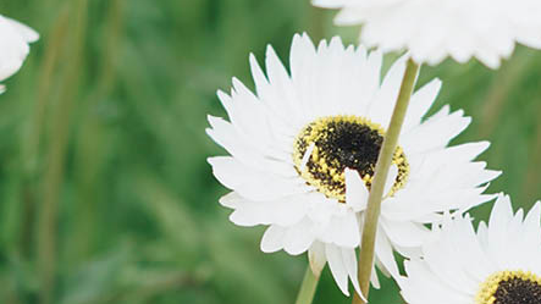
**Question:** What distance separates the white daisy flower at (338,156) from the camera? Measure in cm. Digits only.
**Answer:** 20.5

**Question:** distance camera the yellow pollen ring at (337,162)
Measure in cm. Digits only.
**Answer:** 20.4

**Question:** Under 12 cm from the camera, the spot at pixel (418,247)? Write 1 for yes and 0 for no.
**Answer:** 0

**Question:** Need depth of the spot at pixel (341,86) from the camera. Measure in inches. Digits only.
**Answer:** 8.5

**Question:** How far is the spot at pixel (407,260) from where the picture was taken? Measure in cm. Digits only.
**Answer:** 20.6

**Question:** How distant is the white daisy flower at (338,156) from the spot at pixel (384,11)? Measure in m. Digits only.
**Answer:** 0.025

